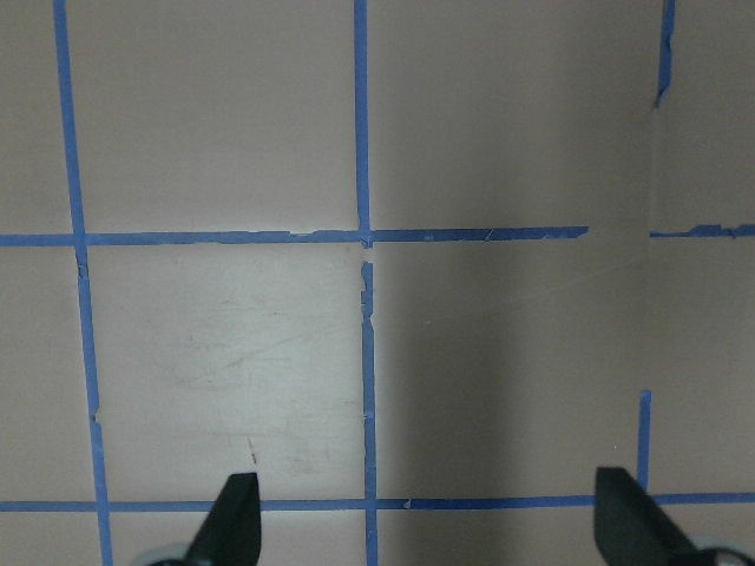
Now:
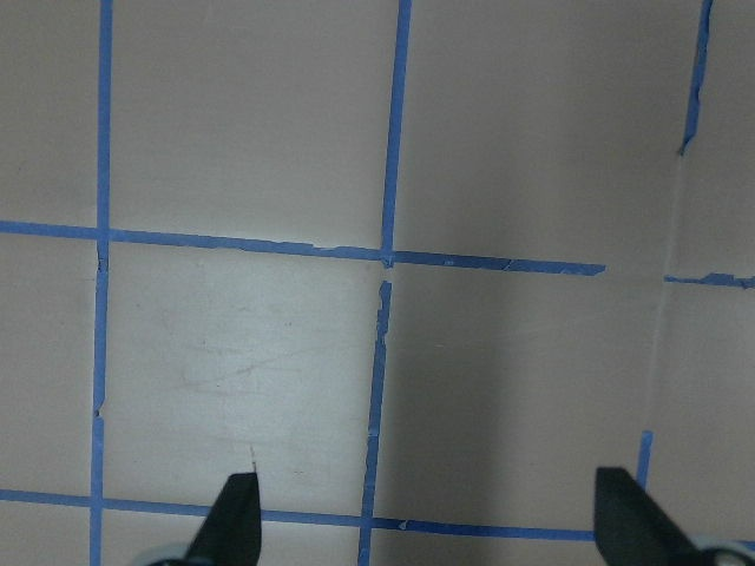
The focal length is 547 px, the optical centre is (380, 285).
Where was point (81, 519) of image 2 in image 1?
[90, 524]
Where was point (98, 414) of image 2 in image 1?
[94, 419]
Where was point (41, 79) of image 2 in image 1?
[2, 89]
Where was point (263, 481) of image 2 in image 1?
[264, 472]
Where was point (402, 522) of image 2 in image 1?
[407, 501]
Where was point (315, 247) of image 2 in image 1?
[292, 233]
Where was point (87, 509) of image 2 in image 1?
[95, 514]
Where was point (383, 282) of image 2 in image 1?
[364, 263]
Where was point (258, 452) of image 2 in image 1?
[256, 443]
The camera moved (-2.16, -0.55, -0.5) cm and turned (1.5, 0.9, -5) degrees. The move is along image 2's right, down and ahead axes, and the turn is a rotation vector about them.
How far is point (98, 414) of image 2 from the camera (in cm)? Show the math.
In image 1: (94, 419)
Lens distortion: small
Without the rotation = (94, 419) rotated by (-1.5, -0.9, 5) degrees = (70, 409)
Disparity in x = 70 - 98 = -28 px
Pixels from centre = 70 - 380 = -310 px
Depth = (focal length · move right - pixels from centre · move ahead) / disparity = (547 · (-2.16) - (-310) · (-0.5)) / (-28) = (-1181.52 - 155) / (-28) = -1336.52 / (-28) = 47.7 cm
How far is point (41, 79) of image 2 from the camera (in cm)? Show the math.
In image 1: (2, 89)
Lens distortion: small
Without the rotation = (2, 89) rotated by (-1.5, -0.9, 5) degrees = (11, 71)
Disparity in x = 11 - 41 = -30 px
Pixels from centre = 11 - 380 = -369 px
Depth = (focal length · move right - pixels from centre · move ahead) / disparity = (547 · (-2.16) - (-369) · (-0.5)) / (-30) = (-1181.52 - 184.5) / (-30) = -1366.02 / (-30) = 45.5 cm
